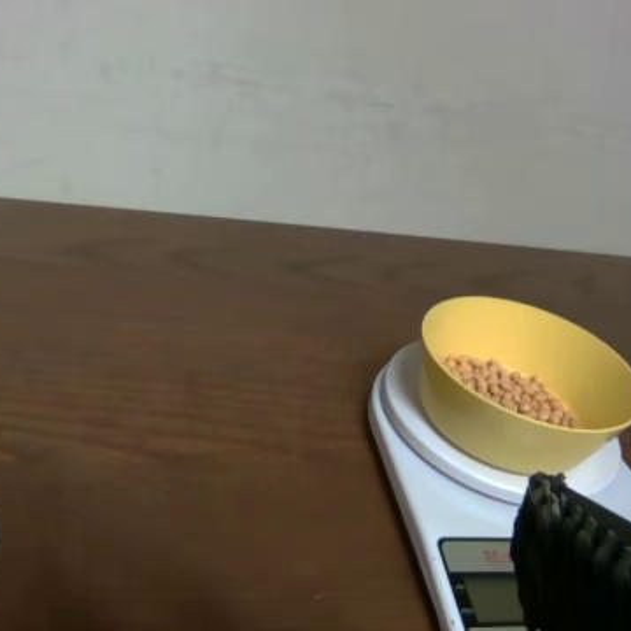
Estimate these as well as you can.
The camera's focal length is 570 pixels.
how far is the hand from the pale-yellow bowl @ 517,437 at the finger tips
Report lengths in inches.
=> ~9 in
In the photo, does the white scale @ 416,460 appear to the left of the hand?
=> no
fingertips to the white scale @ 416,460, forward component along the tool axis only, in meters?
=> ~0.18 m
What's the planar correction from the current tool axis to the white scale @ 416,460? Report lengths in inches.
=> 3 in right and 5 in down
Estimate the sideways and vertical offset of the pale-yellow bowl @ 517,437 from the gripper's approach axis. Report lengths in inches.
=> 5 in right and 4 in down
